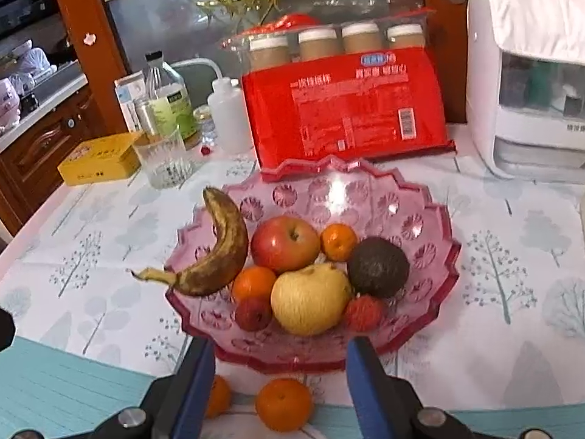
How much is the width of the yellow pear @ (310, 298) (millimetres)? 70 millimetres
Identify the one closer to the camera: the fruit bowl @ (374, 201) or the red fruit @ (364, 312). the red fruit
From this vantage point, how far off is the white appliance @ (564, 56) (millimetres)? 282 millimetres
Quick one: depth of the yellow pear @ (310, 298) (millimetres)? 304 millimetres
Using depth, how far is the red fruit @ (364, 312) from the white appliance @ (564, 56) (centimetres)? 36.5 centimetres
